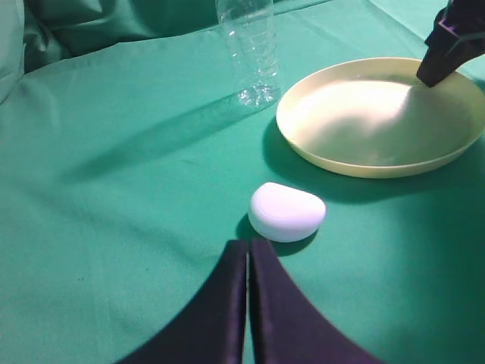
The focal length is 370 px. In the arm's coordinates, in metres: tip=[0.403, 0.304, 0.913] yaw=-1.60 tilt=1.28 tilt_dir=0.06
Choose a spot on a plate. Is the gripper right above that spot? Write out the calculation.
Plate: at (364, 129)
Spot straight below the gripper: below the image
Offset right in the image ≈ 0.085 m
Offset up in the image ≈ 0.238 m
Image right, in the arm's axes = (cos(yaw), sin(yaw)) = (cos(-1.60), sin(-1.60)) = (-0.029, -1.000)
Image up, in the arm's axes = (-sin(yaw), cos(yaw)) = (1.000, -0.029)
Move = offset right × image right + offset up × image up = 0.085 × (-0.029, -1.000) + 0.238 × (1.000, -0.029) = (0.236, -0.092) m
Target = tip + move = (0.403, 0.304) + (0.236, -0.092) = (0.639, 0.212) m
Length of the move = √(0.236² + (-0.092)²) = 0.253 m
Lined up (within 0.02 m)? 0.253 ≥ 0.02, so no
